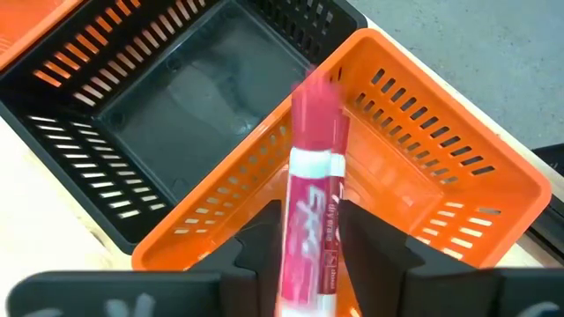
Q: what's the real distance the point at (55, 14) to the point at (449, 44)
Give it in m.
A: I'd say 1.237 m.
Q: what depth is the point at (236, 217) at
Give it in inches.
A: It's 6.9 in away.
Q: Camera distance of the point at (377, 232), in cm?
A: Approximately 7.6 cm.
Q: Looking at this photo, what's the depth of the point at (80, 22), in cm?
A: Close to 14.3 cm.
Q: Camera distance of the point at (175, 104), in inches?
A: Close to 7.4 in.
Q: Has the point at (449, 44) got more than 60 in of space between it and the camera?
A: no
